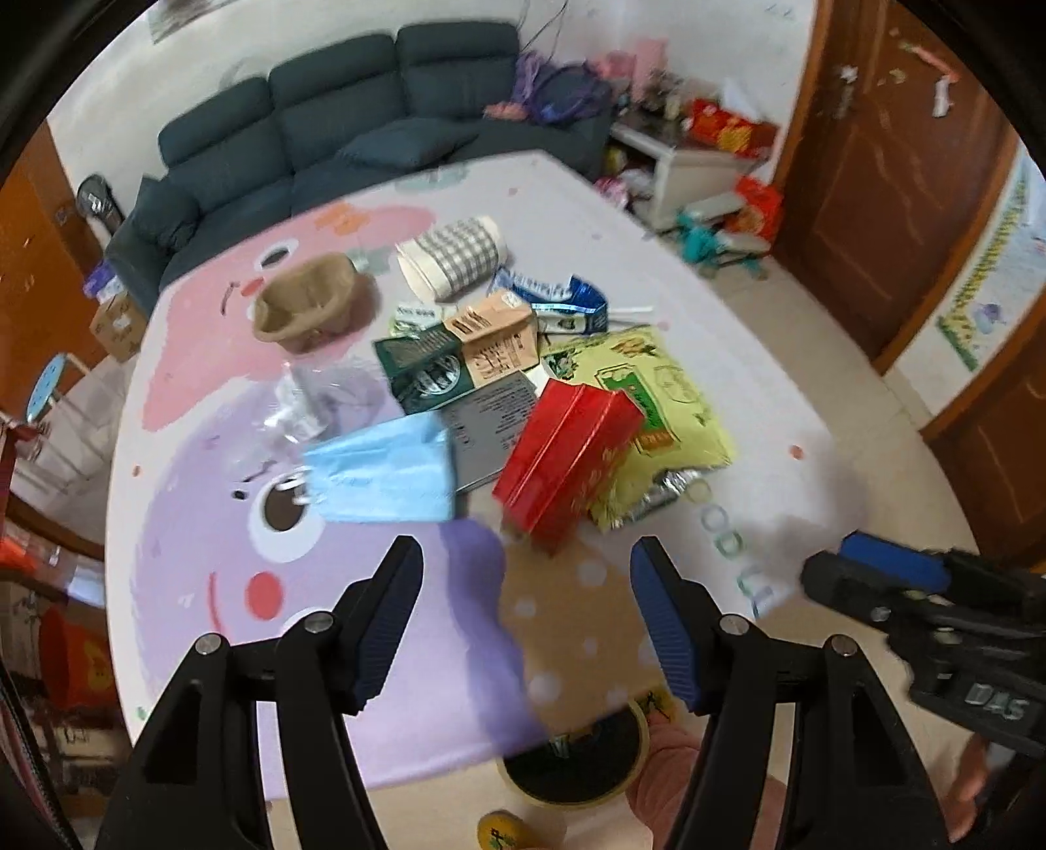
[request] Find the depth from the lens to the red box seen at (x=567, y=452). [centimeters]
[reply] 20cm.
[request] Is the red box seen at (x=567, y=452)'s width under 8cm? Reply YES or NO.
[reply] YES.
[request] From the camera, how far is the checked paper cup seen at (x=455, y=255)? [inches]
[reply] 12in.
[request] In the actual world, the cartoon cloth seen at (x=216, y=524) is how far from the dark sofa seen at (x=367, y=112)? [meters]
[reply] 1.83m.
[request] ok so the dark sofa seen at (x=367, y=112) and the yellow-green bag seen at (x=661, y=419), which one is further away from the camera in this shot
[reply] The dark sofa.
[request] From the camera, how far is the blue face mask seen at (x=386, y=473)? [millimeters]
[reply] 217mm.
